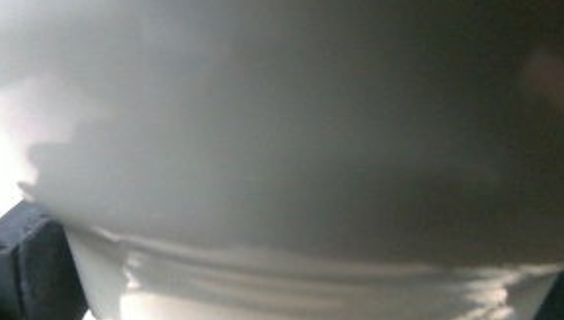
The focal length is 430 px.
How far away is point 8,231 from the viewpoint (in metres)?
0.07

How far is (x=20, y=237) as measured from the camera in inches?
2.56

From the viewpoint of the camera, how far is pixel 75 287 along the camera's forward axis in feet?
0.26

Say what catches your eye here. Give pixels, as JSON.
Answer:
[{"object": "container", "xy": [307, 157]}]

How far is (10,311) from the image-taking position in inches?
2.54
